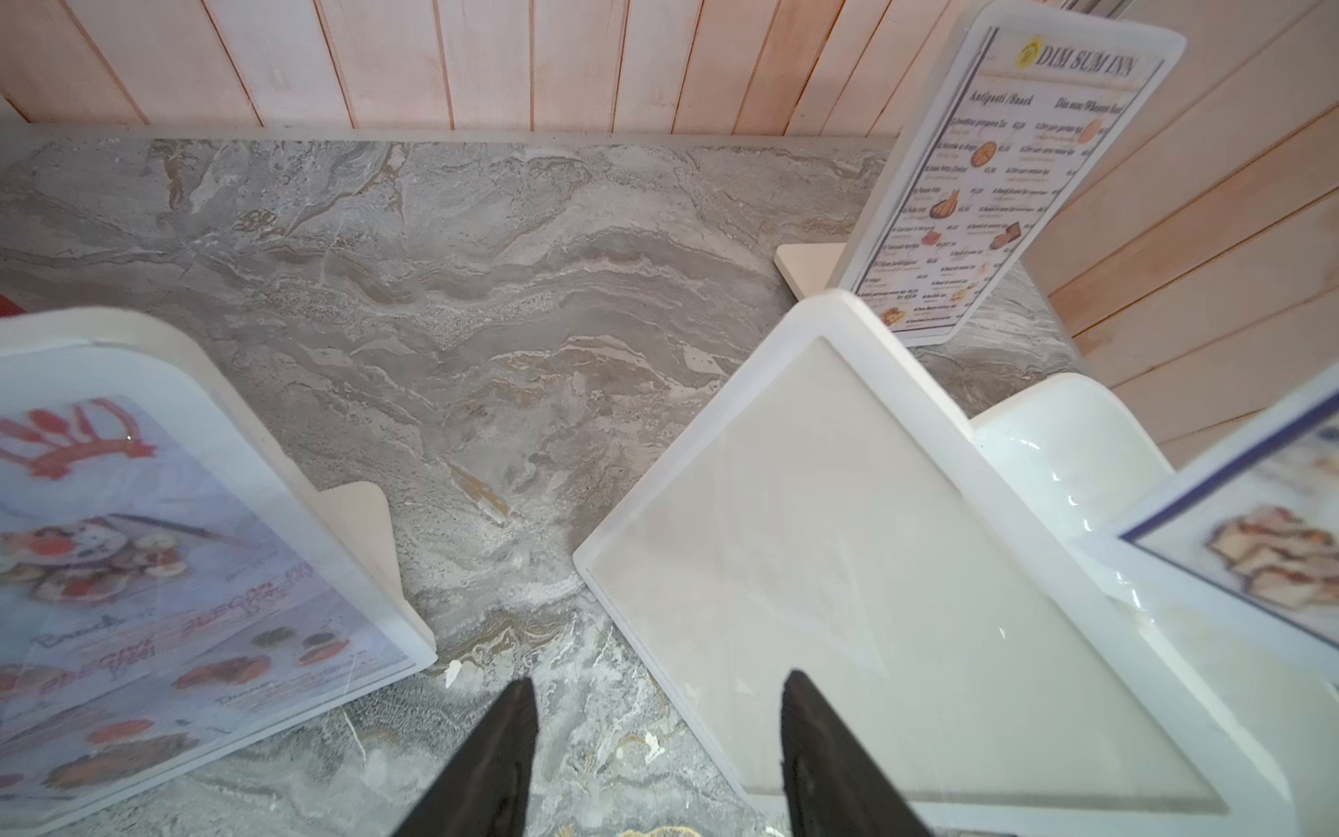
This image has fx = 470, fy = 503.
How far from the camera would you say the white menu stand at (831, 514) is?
~14.8 centimeters
